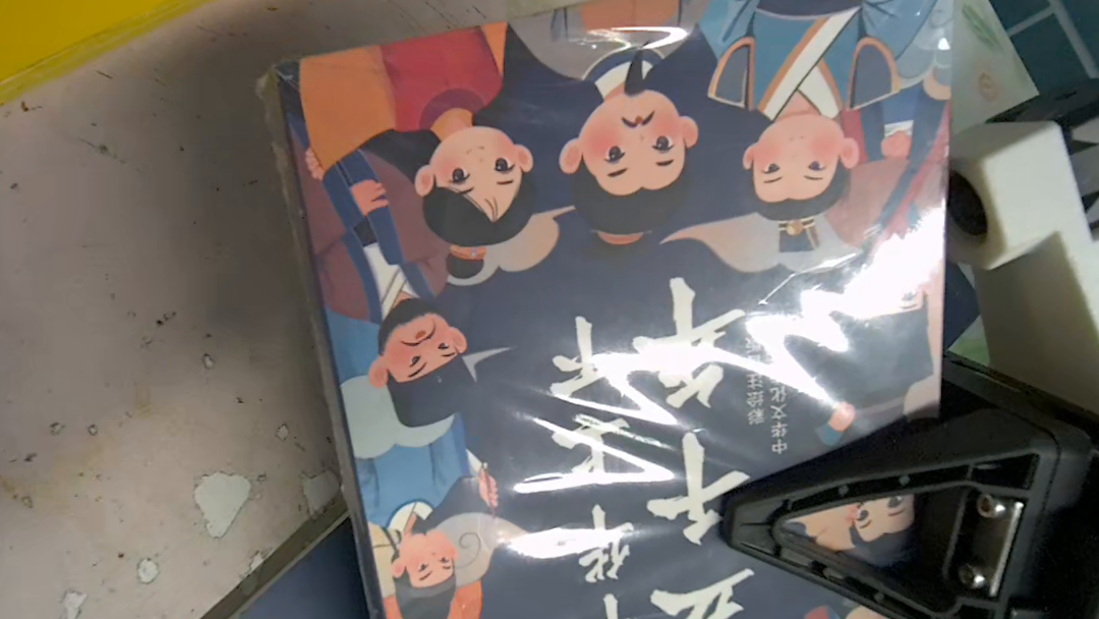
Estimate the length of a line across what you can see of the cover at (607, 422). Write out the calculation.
Real size ≈ 17.3 cm
Opposite edges: (352, 472), (937, 358)
Size in the image = sqrt((937 - 352)^2 + (472 - 358)^2) = 596 px
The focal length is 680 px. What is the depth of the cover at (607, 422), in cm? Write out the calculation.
Distance = focal length * real size / size in the image = 680 * 17.3 / 596 = 19.7 cm
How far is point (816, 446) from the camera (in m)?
0.20
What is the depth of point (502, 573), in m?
0.20
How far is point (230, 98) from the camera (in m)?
0.26
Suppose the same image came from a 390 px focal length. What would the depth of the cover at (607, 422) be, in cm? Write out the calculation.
Distance = focal length * real size / size in the image = 390 * 17.3 / 596 = 11.3 cm
